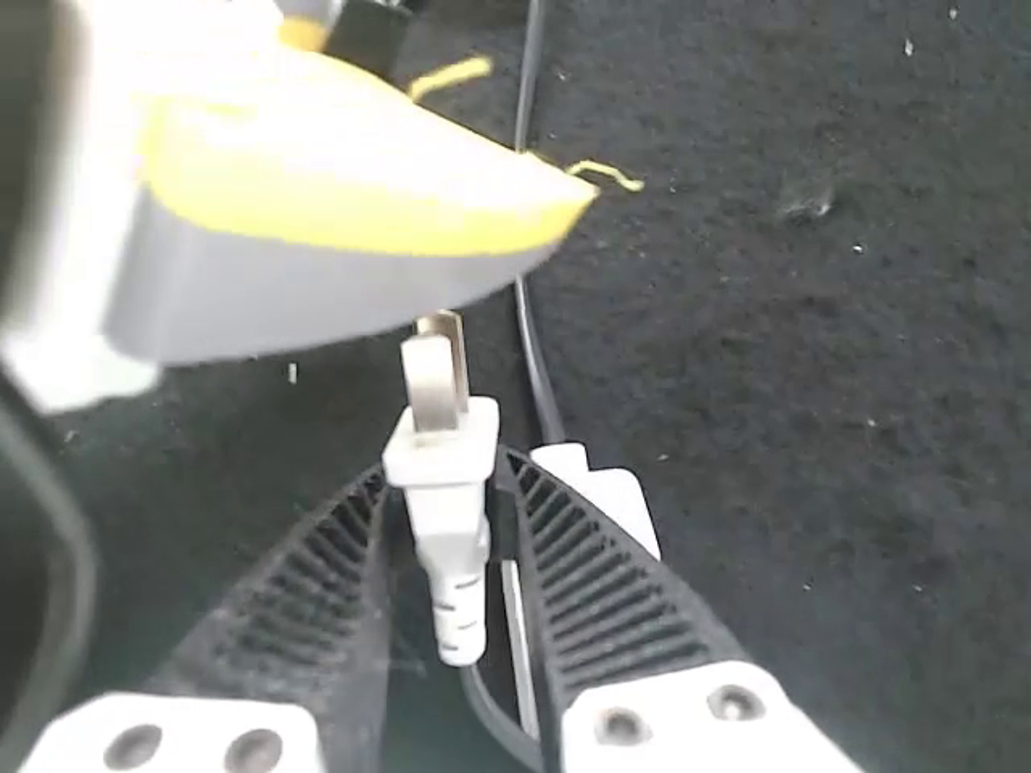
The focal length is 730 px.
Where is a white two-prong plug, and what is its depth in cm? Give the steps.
Location: (442, 446)
Opposite edges: (392, 485), (483, 491)
Size in pixels = sqrt((483 - 392)^2 + (491 - 485)^2) = 91 px
Real size: about 1.4 cm
Distance from the camera = focal length * real size / size in pixels = 730 * 1.4 / 91 = 11.2 cm
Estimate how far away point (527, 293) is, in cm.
17.1
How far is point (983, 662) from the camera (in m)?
0.161
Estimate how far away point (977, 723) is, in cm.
15.7
